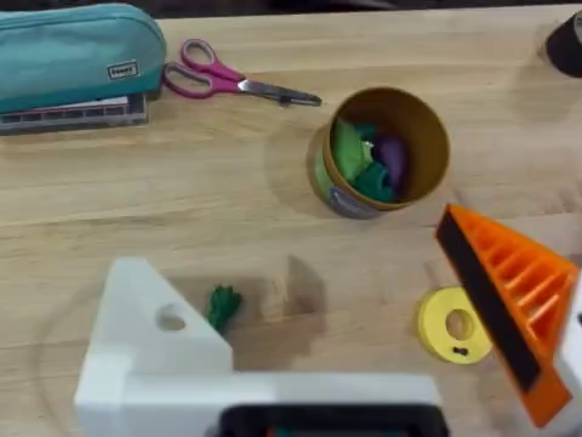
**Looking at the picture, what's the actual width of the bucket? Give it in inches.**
about 6.8 inches

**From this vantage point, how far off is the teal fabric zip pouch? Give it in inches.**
about 20.2 inches

